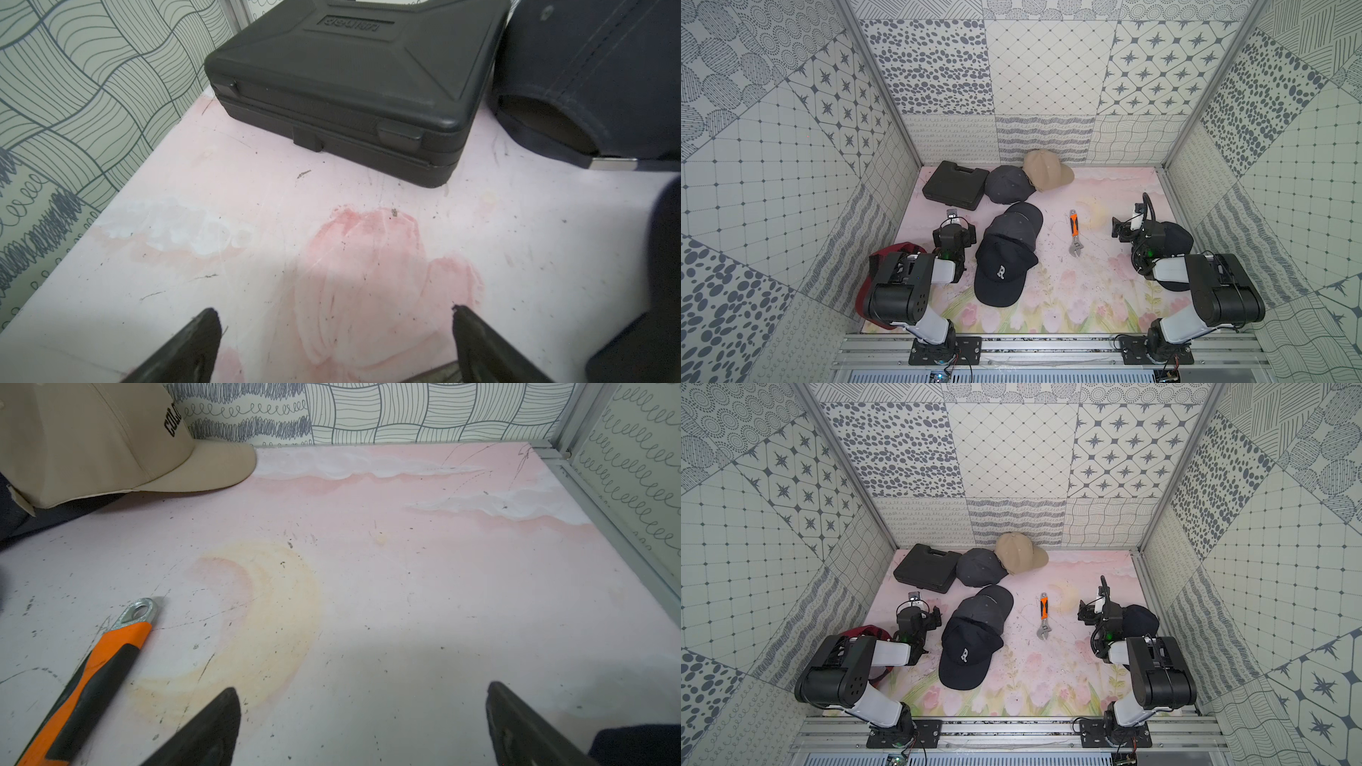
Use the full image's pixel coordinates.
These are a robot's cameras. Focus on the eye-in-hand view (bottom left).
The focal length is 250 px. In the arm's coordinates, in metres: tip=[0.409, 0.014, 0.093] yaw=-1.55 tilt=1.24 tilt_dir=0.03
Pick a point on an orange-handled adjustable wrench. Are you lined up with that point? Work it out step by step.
Orange-handled adjustable wrench: at (90, 678)
Going straight down, the gripper lands at: (363, 744)
Error right in the image ≈ -0.173 m
Error up in the image ≈ 0.029 m
Image right, in the arm's axes = (cos(yaw), sin(yaw)) = (cos(-1.55), sin(-1.55)) = (0.021, -1.000)
Image up, in the arm's axes = (-sin(yaw), cos(yaw)) = (1.000, 0.021)
Move = error right * image right + error up * image up = -0.173 * (0.021, -1.000) + 0.029 * (1.000, 0.021) = (0.025, 0.174) m
New position = tip + move = (0.409, 0.014) + (0.025, 0.174) = (0.434, 0.188) m
Length of the move = sqrt(0.025^2 + 0.174^2) = 0.176 m
Lined up (within 0.02 m)? 0.176 >= 0.02, so no
